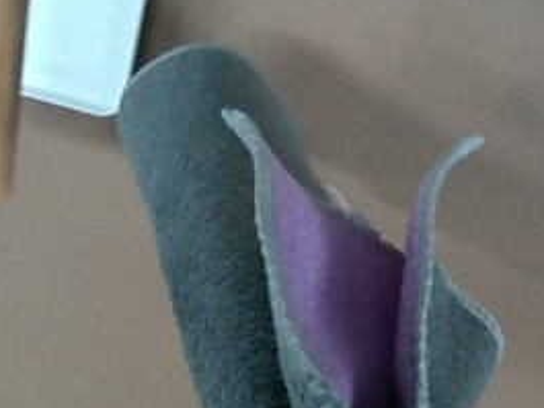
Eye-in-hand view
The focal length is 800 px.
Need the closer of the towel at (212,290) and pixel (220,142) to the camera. The towel at (212,290).
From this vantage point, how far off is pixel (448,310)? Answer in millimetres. 178 mm.
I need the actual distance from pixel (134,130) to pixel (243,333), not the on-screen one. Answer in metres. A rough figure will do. 0.09 m.
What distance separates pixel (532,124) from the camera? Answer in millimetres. 376 mm.
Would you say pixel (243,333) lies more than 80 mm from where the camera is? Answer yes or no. Yes.
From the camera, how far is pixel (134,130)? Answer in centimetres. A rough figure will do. 23 cm.
